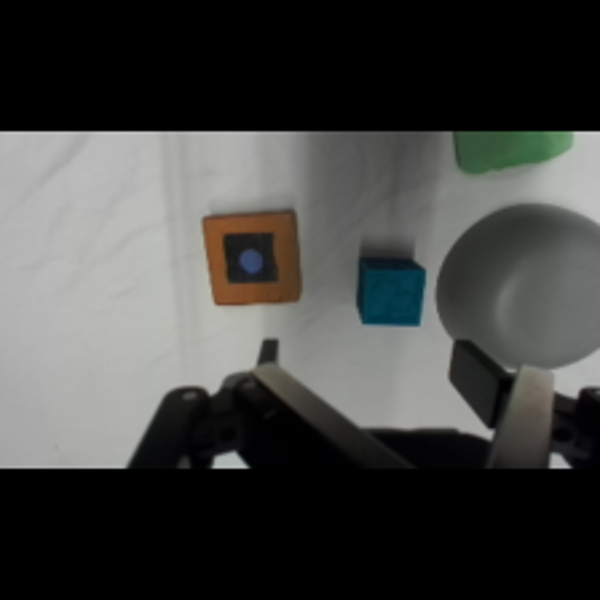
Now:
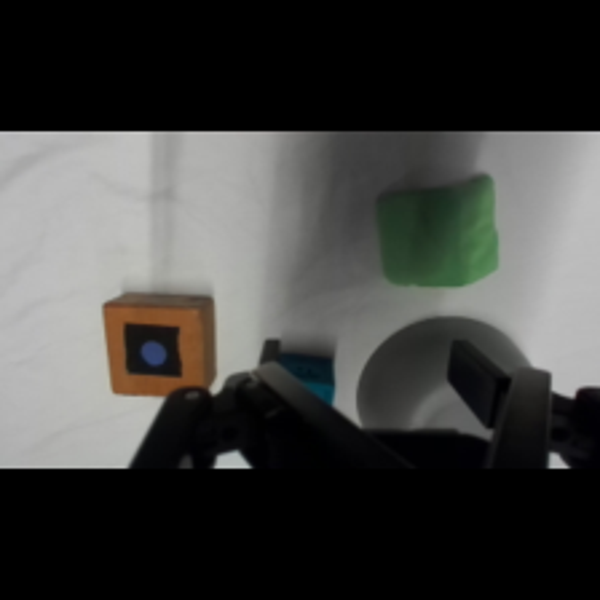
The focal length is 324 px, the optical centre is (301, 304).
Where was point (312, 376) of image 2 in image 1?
[400, 267]
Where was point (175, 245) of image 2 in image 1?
[258, 160]
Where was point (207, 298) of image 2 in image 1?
[290, 211]
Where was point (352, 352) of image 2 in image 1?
[429, 250]
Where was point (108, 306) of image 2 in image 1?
[207, 220]
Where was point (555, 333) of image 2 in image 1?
out of view
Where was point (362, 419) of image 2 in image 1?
[443, 314]
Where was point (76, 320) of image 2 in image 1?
[171, 245]
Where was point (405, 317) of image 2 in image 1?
[481, 209]
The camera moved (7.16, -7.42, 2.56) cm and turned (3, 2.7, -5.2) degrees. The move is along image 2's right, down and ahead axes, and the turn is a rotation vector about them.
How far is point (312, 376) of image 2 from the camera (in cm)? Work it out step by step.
Match in image 1: (400, 267)
Lens distortion: small
With the camera's turn undone = (400, 267) rotated by (-3, -2.7, 5.2) degrees = (385, 293)
Disparity in y = 293 - 376 = -83 px
Pixels from centre = 293 - 304 = -11 px
Depth = (focal length * move down - pixels from centre * move ahead) / disparity = (324 * (-7.42) - (-11) * 2.56) / (-83) = (-2404.08 - (-28.16)) / (-83) = -2375.92 / (-83) = 28.6 cm
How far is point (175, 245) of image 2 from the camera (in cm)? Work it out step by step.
Match in image 1: (258, 160)
Lens distortion: small
With the camera's turn undone = (258, 160) rotated by (-3, -2.7, 5.2) degrees = (256, 175)
Disparity in x = 256 - 175 = 81 px
Pixels from centre = 256 - 301 = -45 px
Depth = (focal length * move right - pixels from centre * move ahead) / disparity = (324 * 7.16 - (-45) * 2.56) / 81 = (2319.84 - (-115.2)) / 81 = 2435.04 / 81 = 30.1 cm
